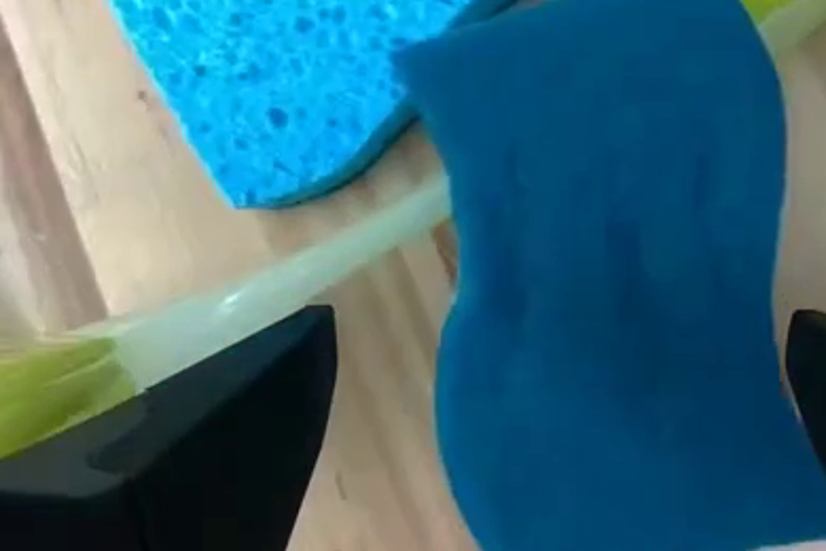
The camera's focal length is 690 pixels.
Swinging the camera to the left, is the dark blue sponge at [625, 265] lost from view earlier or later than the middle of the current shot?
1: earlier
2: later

1

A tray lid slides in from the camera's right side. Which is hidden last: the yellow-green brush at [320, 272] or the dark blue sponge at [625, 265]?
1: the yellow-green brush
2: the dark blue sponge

1

